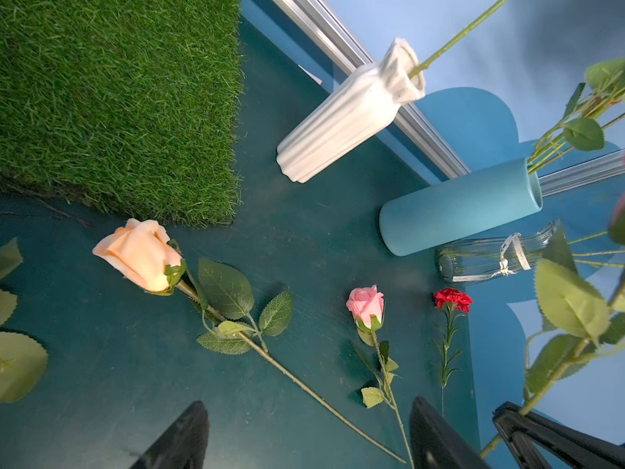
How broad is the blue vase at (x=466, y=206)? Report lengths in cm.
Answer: 8.2 centimetres
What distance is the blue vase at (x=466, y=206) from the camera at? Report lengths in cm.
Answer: 36.1 centimetres
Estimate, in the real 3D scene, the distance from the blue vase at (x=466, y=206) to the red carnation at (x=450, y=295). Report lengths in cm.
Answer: 21.6 centimetres
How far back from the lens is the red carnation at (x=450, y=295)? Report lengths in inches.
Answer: 20.3 inches
